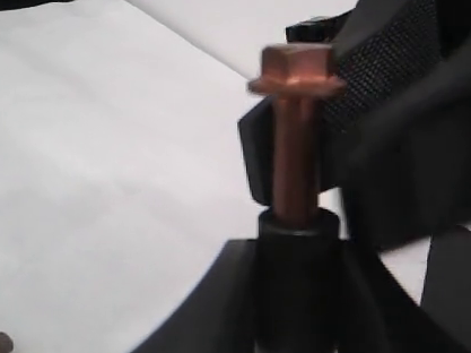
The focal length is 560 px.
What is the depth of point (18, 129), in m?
0.503
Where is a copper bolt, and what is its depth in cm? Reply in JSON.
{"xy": [293, 141], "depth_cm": 10.0}
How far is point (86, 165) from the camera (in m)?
0.504
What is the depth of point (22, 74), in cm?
57.1
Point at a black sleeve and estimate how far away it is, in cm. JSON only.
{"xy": [294, 299], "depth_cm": 10.2}
